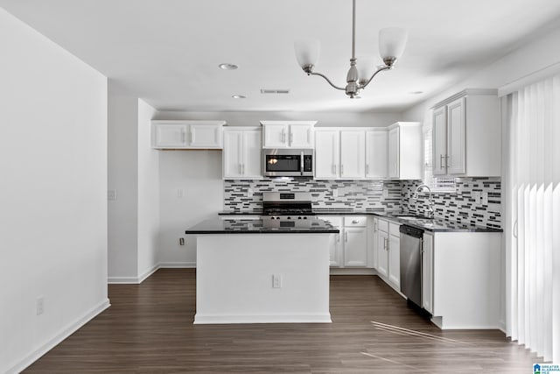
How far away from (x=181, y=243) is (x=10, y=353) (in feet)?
11.1

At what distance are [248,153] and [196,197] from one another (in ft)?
3.74

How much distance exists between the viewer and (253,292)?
3.56 m

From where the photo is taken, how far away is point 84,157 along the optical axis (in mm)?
3545

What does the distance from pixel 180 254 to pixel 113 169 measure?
1.75m

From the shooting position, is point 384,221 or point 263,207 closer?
point 384,221

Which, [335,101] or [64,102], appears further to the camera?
[335,101]

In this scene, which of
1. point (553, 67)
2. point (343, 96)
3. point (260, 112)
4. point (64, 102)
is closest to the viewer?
point (553, 67)

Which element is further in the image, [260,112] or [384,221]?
[260,112]

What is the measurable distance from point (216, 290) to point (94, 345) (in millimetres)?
1091

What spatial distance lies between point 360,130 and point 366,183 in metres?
0.92

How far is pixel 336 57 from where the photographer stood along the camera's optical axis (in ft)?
11.2

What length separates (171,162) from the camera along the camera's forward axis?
595cm

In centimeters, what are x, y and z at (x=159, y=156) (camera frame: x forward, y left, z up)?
(593, 193, 49)

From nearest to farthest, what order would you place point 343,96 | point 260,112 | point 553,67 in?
point 553,67, point 343,96, point 260,112

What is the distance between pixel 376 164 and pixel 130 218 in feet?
12.0

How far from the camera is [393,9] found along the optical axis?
2473mm

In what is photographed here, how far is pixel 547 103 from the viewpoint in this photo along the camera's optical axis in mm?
2824

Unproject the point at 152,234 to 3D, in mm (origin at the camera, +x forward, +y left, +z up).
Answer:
(5559, 1917, -711)

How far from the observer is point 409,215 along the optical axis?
5457mm

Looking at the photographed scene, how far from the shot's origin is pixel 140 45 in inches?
124

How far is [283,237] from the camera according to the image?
3.58 m

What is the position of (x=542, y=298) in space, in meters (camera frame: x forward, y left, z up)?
(2.90, -2.07, -0.87)
